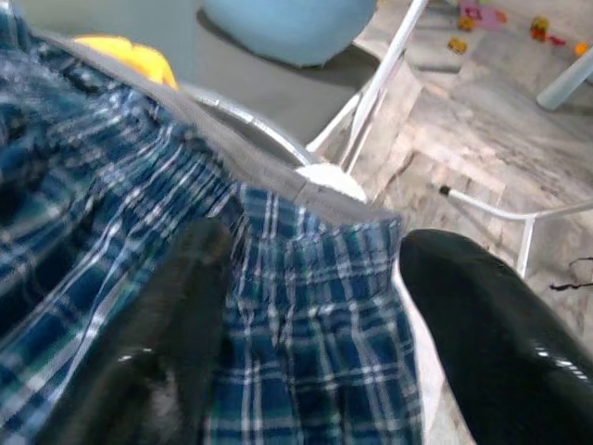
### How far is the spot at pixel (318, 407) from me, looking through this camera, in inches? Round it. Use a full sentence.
The camera sees the spot at pixel (318, 407) at a depth of 4 in.

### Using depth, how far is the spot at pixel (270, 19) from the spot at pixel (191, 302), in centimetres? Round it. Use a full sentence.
Going straight from the spot at pixel (270, 19) to the spot at pixel (191, 302) covers 61 cm.

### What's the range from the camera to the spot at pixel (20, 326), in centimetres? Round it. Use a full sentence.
The z-distance from the camera to the spot at pixel (20, 326) is 10 cm.

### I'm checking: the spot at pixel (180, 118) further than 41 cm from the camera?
No.

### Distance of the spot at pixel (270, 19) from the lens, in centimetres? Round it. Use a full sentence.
The z-distance from the camera to the spot at pixel (270, 19) is 58 cm.

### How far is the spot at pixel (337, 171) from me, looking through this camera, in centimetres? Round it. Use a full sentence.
The spot at pixel (337, 171) has a depth from the camera of 27 cm.

